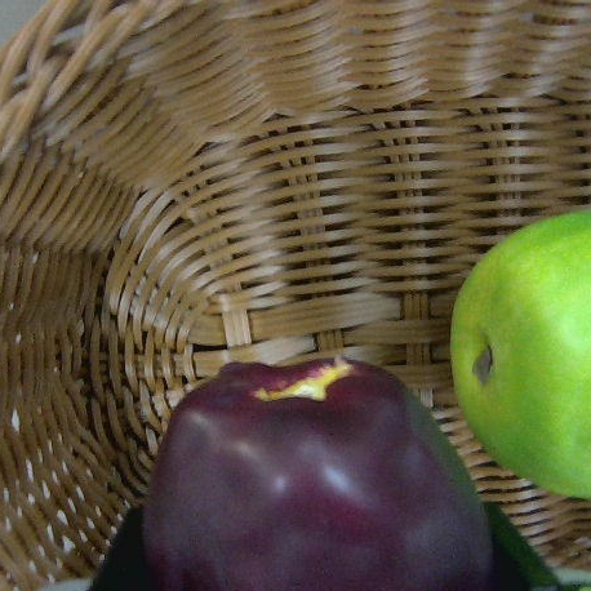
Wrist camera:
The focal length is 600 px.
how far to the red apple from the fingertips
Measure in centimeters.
4.6
